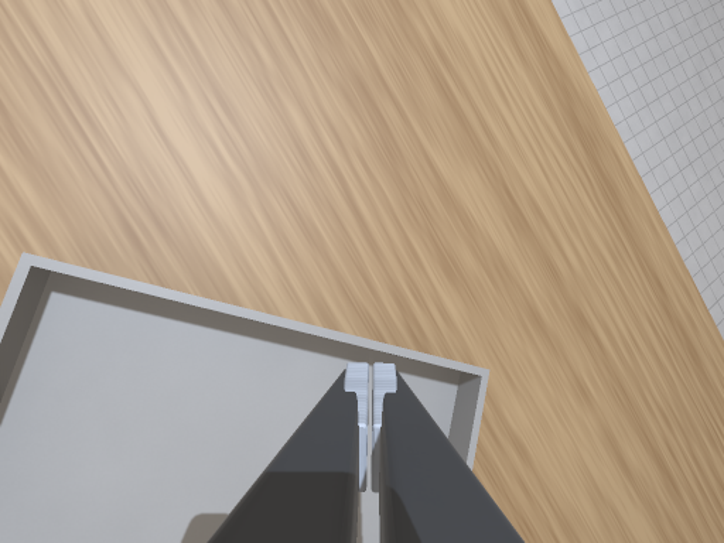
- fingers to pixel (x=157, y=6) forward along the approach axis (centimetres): 6.9
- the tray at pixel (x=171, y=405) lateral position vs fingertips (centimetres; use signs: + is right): -6.7
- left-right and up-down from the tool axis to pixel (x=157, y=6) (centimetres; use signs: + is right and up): (-8.1, 11.8)
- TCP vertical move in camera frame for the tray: down
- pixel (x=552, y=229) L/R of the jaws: right
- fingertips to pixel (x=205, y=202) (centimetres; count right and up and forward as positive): (-6.2, 4.6, 5.2)
